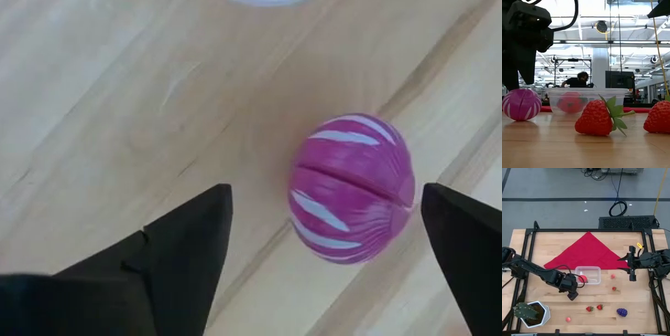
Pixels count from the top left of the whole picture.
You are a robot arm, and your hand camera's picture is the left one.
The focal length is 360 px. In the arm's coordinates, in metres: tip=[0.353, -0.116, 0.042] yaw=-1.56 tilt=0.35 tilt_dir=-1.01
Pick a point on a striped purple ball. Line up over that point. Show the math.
Striped purple ball: at (352, 187)
Where the gripper would land: (328, 200)
Error right in the image: about 0.007 m
Error up in the image: about 0.004 m
Image right, in the arm's axes = (cos(yaw), sin(yaw)) = (cos(-1.56), sin(-1.56)) = (0.011, -1.000)
Image up, in the arm's axes = (-sin(yaw), cos(yaw)) = (1.000, 0.011)
Move = error right * image right + error up * image up = 0.007 * (0.011, -1.000) + 0.004 * (1.000, 0.011) = (0.004, -0.007) m
Target = tip + move = (0.353, -0.116) + (0.004, -0.007) = (0.357, -0.123) m
Length of the move = sqrt(0.004^2 + (-0.007)^2) = 0.008 m
Lined up before moving (within 0.02 m)? 0.008 < 0.02, so yes
